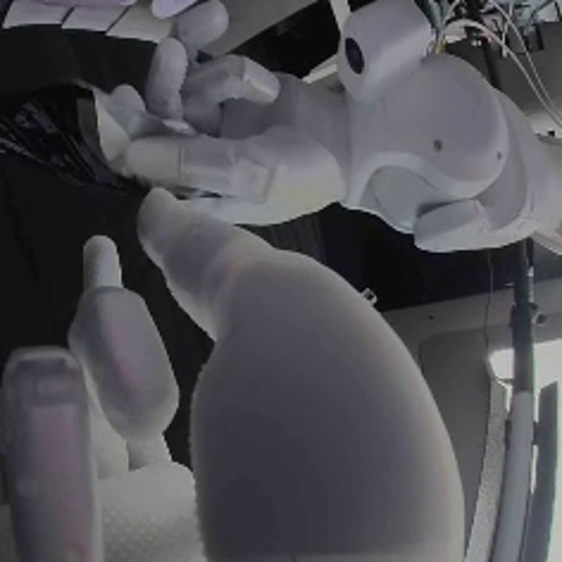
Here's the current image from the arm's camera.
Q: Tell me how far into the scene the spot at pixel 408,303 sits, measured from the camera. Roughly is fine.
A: 321 cm, roughly.
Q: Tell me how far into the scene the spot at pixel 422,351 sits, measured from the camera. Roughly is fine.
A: 260 cm, roughly.
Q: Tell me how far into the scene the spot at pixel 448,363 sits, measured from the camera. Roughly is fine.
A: 238 cm, roughly.
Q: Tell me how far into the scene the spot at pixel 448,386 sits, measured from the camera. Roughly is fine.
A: 218 cm, roughly.
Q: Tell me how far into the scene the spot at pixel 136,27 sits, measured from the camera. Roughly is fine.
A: 37 cm, roughly.
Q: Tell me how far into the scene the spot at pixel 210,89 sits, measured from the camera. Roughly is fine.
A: 18 cm, roughly.
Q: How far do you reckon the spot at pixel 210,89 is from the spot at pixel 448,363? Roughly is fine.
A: Somewhere around 265 cm.
